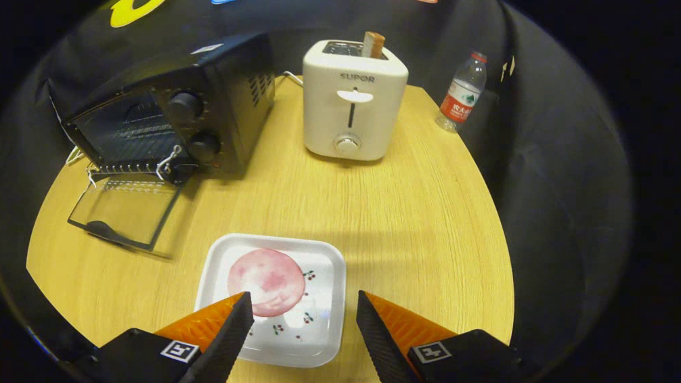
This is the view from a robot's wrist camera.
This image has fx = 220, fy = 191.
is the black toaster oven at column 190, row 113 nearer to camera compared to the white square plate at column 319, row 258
yes
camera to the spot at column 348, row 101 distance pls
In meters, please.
0.238 m
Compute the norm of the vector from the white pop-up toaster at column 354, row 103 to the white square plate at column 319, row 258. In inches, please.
8.1 in
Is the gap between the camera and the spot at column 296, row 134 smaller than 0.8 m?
yes
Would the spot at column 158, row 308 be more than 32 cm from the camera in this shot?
no
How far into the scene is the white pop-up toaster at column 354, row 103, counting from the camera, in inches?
9.4 in
